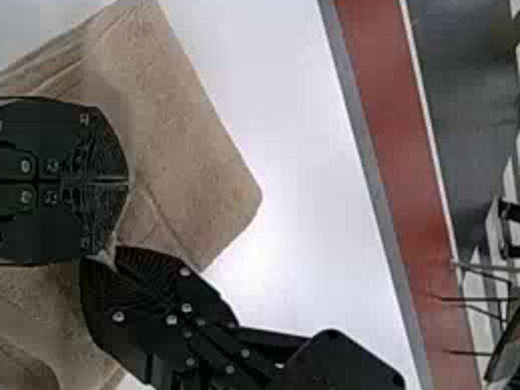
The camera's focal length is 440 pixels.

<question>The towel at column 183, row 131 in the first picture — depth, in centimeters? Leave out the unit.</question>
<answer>30.0</answer>
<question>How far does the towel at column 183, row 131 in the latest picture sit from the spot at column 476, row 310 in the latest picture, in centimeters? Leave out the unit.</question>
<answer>415.7</answer>
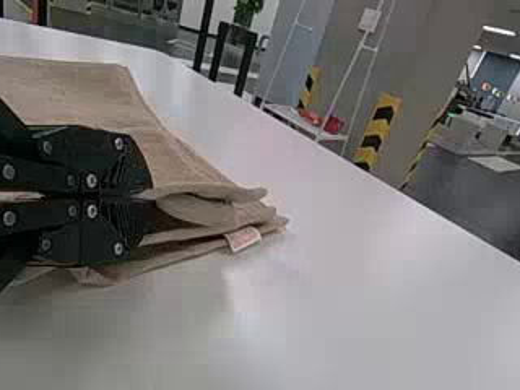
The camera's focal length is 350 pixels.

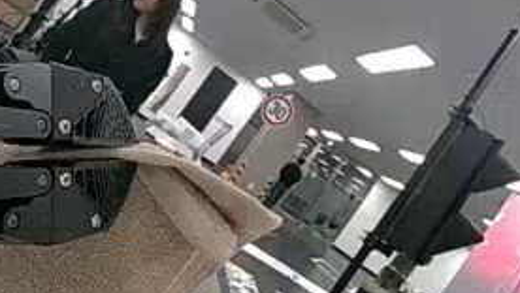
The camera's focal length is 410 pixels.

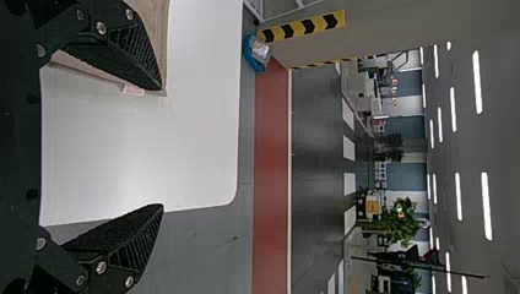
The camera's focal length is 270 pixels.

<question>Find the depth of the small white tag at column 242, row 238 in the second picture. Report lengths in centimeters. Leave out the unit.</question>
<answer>27.0</answer>
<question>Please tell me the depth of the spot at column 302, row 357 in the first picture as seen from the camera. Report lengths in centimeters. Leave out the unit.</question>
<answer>19.5</answer>
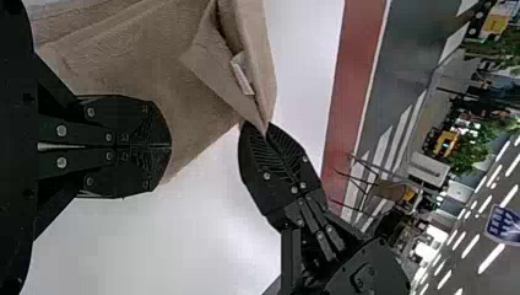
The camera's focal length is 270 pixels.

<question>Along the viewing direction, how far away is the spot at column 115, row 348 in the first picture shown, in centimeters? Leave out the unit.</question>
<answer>22.0</answer>
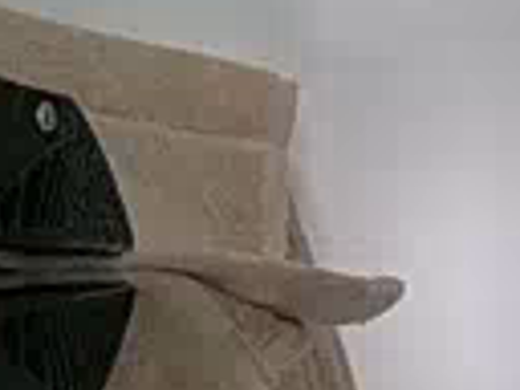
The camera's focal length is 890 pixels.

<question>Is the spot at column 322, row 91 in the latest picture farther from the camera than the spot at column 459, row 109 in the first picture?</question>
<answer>no</answer>
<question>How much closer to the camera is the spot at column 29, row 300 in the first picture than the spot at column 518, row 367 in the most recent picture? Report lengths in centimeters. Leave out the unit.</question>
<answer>20.7</answer>
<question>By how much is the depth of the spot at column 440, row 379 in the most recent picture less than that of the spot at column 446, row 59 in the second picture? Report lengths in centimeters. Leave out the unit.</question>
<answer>180.8</answer>
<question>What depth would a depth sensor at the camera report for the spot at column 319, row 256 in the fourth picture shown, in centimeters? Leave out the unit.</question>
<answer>420.4</answer>
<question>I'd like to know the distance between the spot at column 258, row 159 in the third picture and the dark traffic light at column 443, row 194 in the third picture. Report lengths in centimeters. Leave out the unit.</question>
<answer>584.1</answer>
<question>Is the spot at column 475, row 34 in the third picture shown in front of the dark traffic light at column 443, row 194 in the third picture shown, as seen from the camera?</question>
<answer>no</answer>
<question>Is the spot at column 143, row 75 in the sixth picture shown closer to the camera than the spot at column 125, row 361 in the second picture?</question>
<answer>no</answer>
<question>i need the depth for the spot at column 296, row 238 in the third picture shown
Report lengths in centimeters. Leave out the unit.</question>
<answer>732.2</answer>
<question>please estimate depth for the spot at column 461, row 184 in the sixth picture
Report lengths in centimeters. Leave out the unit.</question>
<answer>51.5</answer>
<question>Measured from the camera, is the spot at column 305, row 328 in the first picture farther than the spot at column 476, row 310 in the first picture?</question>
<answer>no</answer>
